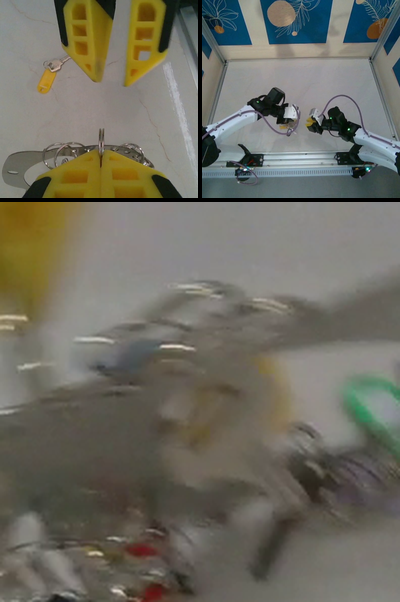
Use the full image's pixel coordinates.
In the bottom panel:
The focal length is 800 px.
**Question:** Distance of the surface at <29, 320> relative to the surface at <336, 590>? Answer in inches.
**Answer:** 6.6 in

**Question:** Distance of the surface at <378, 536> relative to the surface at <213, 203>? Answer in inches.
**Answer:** 8.0 in

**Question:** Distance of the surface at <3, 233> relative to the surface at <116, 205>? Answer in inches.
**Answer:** 12.4 in

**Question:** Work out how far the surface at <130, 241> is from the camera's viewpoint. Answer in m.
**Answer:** 0.379 m

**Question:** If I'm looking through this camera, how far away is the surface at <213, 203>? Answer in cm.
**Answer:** 39.5 cm

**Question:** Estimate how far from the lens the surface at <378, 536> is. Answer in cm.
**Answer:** 25.5 cm

